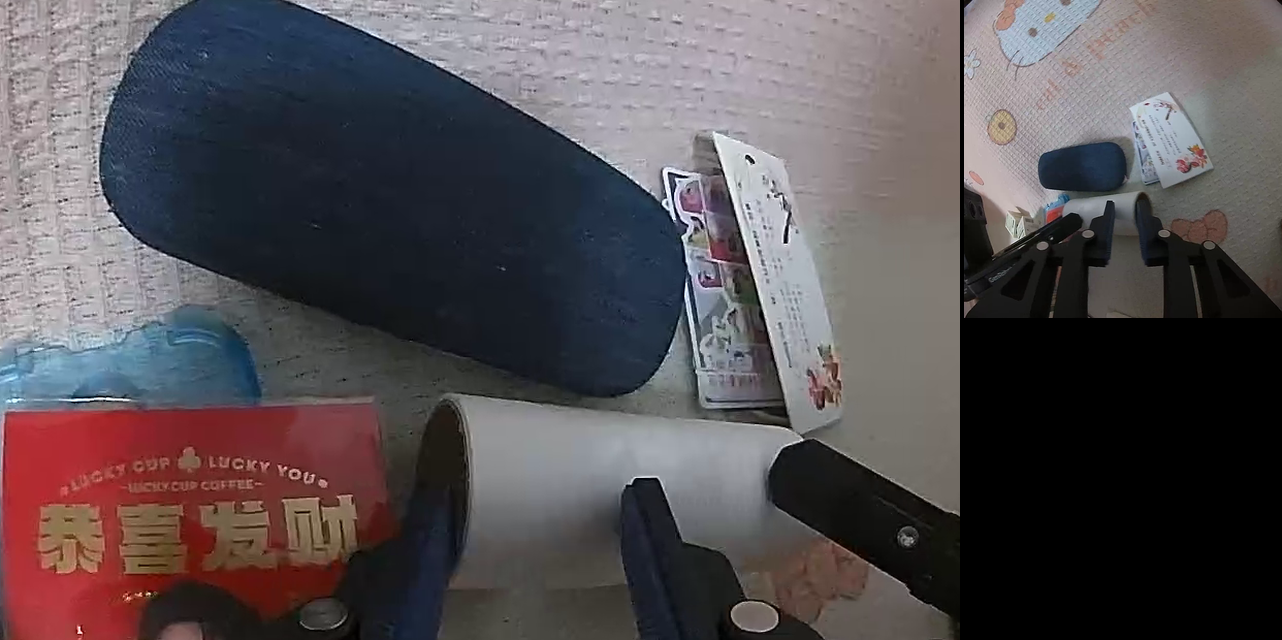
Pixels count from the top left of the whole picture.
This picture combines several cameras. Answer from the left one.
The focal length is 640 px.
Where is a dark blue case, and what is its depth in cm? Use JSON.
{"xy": [387, 205], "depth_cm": 12.3}
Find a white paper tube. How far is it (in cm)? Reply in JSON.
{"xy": [561, 474], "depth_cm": 12.2}
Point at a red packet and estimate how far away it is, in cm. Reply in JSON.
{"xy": [200, 536], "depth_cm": 10.6}
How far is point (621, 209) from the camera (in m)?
0.159
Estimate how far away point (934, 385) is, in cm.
26.7
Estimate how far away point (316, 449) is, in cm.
12.2
